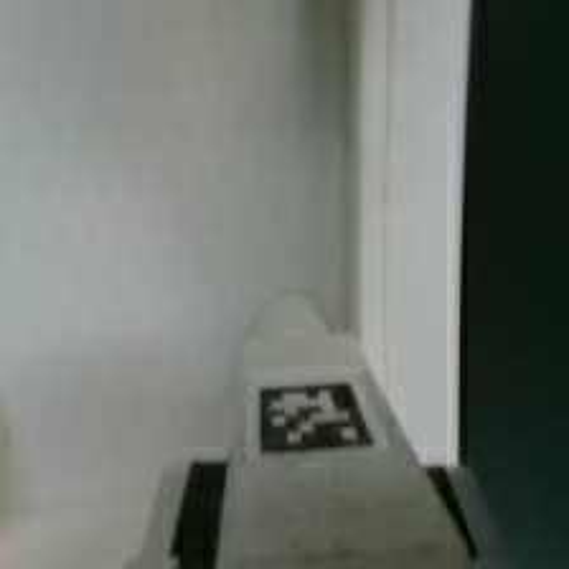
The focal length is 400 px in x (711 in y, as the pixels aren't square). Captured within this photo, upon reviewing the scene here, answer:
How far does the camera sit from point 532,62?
0.131 metres

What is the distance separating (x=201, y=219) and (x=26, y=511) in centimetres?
8.5

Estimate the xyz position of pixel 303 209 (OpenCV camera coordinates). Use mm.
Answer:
(5, -13, 133)

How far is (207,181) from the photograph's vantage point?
0.130 metres

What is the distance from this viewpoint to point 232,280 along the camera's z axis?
134 millimetres

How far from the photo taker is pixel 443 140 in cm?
10.6

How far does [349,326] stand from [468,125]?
54 millimetres

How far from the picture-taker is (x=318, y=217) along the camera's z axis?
13.3cm

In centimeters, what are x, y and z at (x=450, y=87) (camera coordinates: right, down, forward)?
(4.2, -2.8, 10.4)

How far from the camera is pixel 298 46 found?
0.416 ft

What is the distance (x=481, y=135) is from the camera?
0.133 meters

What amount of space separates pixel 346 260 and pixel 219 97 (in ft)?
0.165

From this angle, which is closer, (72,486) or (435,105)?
(435,105)

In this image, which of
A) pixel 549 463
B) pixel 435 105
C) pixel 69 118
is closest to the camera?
pixel 435 105

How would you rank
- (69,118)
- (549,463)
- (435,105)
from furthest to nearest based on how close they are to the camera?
(549,463) > (69,118) > (435,105)

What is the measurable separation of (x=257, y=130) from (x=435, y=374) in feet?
0.224

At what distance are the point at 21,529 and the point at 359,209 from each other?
4.92 inches

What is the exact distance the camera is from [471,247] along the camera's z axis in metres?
0.137

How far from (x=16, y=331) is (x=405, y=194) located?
12.6 cm

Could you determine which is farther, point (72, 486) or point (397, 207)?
point (72, 486)

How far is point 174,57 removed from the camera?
4.95 inches

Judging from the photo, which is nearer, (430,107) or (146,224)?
(430,107)

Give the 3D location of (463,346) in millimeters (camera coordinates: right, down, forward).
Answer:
(61, 13, 141)
